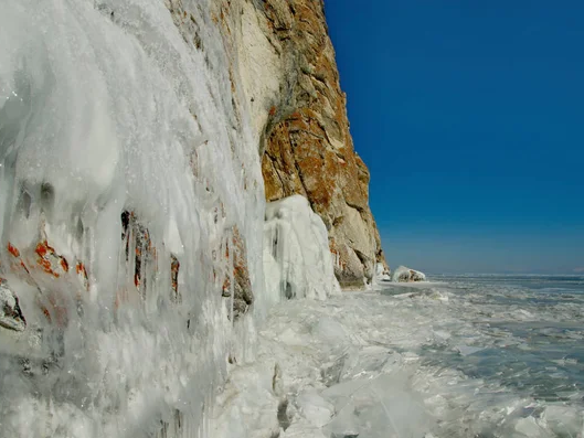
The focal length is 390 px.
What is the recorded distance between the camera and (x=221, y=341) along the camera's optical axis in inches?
141

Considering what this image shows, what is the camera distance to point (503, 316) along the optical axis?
9596 mm

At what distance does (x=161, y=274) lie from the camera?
2.68m

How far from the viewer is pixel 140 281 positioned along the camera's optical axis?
2.45 m

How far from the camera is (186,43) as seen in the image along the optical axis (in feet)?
13.4

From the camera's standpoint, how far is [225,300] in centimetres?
387

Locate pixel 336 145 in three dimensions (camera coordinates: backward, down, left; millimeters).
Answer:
(-20066, -3845, -2299)

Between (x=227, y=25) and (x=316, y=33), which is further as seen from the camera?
(x=316, y=33)

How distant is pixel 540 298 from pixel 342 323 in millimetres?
13065

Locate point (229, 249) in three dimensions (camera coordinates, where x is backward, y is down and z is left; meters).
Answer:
(-4.15, 0.33, 0.67)

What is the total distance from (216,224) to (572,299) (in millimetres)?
17047

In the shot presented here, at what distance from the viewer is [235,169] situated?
17.6ft

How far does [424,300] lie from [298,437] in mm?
10870

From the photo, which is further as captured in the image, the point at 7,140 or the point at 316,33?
the point at 316,33

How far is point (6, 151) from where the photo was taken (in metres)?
1.57

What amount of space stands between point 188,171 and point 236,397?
6.57 ft

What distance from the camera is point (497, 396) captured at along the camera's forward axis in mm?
3565

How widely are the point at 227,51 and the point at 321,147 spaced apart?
1274 centimetres

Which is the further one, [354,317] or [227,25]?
[354,317]

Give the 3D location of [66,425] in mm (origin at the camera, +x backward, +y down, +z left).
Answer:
(-1637, 868, 947)

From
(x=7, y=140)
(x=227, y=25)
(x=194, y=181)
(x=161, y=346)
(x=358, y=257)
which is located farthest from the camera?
(x=358, y=257)

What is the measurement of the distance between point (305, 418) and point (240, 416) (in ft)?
1.83

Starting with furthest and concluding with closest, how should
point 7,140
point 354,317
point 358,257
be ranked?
point 358,257 > point 354,317 > point 7,140
